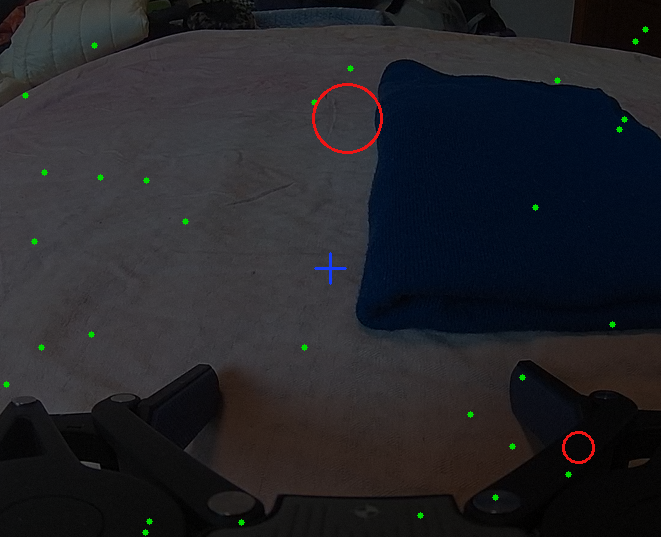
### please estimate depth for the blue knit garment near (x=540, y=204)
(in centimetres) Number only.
17.7

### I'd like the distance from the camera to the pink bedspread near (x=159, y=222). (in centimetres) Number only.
23.1

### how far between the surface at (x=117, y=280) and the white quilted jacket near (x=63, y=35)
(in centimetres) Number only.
72.7

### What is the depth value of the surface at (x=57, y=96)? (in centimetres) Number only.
48.0

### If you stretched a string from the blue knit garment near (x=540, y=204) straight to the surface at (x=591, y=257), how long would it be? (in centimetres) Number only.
3.4

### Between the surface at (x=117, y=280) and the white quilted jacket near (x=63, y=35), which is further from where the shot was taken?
white quilted jacket near (x=63, y=35)

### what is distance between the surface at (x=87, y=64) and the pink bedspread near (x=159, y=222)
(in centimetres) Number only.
60.0

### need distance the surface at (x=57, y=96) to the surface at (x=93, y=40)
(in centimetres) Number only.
26.4

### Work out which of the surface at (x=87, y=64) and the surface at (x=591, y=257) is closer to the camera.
surface at (x=591, y=257)

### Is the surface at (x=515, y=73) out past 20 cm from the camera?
Yes

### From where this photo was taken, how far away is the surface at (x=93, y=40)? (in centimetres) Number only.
65.7

